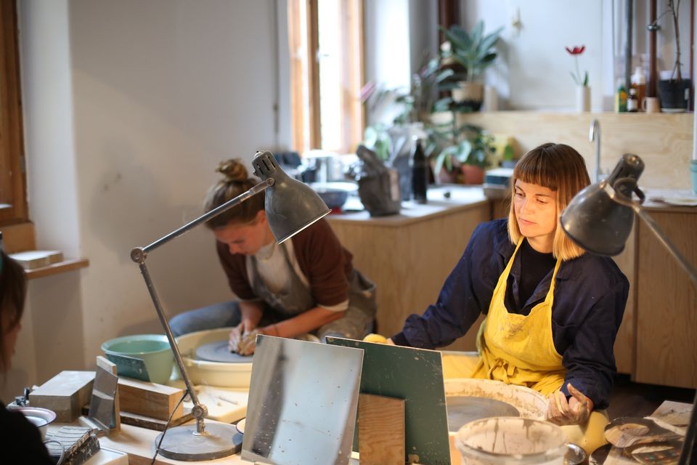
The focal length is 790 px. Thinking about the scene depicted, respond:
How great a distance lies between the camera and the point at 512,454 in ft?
4.39

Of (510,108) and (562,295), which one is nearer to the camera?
(562,295)

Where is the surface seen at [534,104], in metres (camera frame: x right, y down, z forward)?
(1.16, -0.80, 4.91)

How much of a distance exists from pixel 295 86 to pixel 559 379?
2.88 metres

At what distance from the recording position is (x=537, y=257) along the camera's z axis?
6.85 ft

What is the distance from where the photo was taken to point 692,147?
13.3 ft

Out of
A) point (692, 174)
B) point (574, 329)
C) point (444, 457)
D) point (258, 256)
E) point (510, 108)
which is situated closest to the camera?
point (444, 457)

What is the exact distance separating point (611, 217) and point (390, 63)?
12.8 ft

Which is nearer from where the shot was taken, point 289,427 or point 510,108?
point 289,427

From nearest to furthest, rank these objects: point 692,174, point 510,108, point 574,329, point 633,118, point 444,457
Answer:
point 444,457
point 574,329
point 692,174
point 633,118
point 510,108

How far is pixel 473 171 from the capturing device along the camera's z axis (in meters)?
4.66

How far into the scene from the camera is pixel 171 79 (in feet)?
10.5

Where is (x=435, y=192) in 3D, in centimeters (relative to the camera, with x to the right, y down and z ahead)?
(48, -22, 434)

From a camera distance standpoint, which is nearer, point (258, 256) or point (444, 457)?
point (444, 457)

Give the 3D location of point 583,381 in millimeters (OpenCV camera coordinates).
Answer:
(545, 344, 1829)

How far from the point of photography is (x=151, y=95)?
310 centimetres

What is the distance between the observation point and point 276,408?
164cm

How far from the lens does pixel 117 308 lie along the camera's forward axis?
9.95ft

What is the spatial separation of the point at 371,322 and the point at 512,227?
90 centimetres

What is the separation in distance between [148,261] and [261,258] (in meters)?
0.69

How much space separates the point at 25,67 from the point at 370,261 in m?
1.54

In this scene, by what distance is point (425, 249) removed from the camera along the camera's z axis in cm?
347

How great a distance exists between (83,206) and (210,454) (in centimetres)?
143
